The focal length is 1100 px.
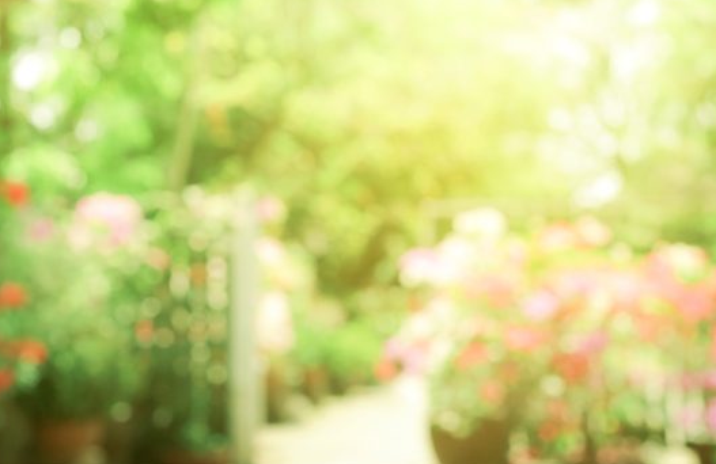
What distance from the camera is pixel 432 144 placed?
13.0 meters

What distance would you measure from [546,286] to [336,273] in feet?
27.4

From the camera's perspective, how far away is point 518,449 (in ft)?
16.5

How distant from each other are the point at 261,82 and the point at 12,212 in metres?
7.31

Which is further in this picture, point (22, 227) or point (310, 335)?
point (310, 335)

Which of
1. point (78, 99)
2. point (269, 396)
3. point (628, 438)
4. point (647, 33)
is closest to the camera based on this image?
point (628, 438)

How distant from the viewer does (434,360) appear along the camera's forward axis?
510cm

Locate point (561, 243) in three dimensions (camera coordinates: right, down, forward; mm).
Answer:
(961, 55, 5194)

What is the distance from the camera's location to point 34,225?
5375 mm

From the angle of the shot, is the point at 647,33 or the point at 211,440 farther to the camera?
the point at 647,33

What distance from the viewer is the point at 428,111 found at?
1257cm

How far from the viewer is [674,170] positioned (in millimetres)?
10936

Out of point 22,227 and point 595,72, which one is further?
point 595,72

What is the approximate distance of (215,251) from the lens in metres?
5.91

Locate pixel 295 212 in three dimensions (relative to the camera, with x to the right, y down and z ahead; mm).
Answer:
(-753, -237, 13198)

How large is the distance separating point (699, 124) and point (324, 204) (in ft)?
14.4

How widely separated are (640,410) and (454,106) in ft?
26.0

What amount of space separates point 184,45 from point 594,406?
6428mm

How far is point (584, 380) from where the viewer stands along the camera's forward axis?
4.92 m

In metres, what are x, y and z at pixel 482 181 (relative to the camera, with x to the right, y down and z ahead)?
(1.52, -0.62, 13.41)

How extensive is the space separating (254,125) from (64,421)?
8.15m

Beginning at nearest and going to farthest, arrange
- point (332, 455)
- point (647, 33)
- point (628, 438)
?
point (628, 438) < point (332, 455) < point (647, 33)

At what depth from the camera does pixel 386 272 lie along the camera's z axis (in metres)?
13.2
